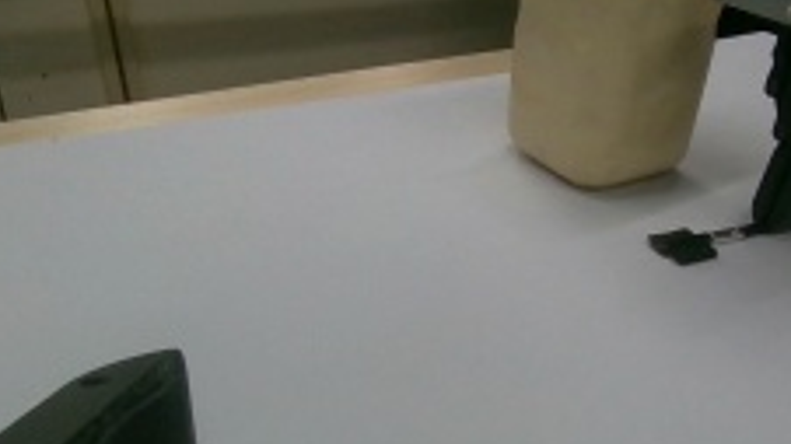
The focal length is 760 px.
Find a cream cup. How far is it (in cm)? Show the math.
Location: (610, 54)
Edges: (515, 39), (708, 71)
Span in pixels = √((708 - 515)² + (71 - 39)²) = 196 px
True span ≈ 9.9 cm
Depth = focal length × true span / span in pixels = 760 × 9.9 / 196 = 38.4 cm
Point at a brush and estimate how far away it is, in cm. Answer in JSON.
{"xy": [687, 242], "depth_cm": 35.7}
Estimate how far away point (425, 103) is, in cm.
48.3
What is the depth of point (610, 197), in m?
0.396
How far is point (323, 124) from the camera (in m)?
0.443
